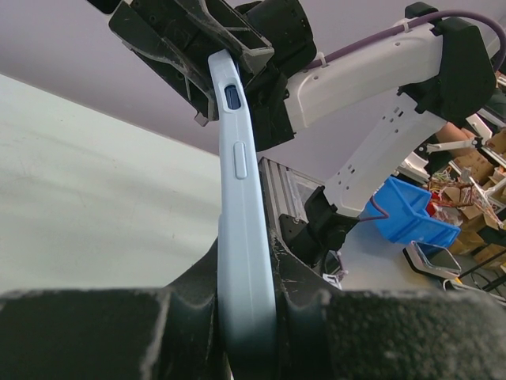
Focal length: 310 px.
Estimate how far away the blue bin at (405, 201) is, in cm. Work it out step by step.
Physical size: about 23.8 cm
Edges: (377, 204), (457, 235)
Size in the image = sqrt((457 - 377)^2 + (235 - 204)^2) = 86 px
Distance = focal length * physical size / size in the image = 310 * 23.8 / 86 = 85.8 cm
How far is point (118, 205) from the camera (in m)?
0.48
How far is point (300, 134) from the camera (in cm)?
80.0
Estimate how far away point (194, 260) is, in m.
0.48
